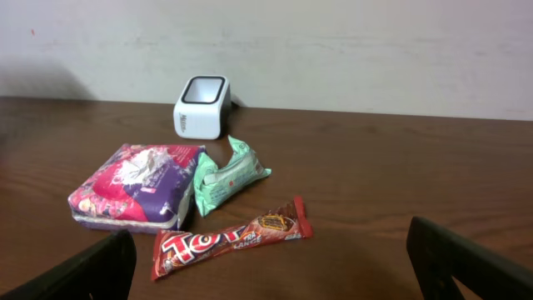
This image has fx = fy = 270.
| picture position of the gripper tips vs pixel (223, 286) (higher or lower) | higher |
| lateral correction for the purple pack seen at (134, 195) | left |
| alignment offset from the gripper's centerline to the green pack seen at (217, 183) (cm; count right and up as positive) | -5.7, -10.3 |
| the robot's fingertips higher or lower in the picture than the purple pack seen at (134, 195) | lower |
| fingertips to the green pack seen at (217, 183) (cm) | 23.9 |
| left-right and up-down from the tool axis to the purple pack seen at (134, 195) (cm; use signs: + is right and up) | -14.0, -9.4 |
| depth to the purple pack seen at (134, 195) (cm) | 28.8 |
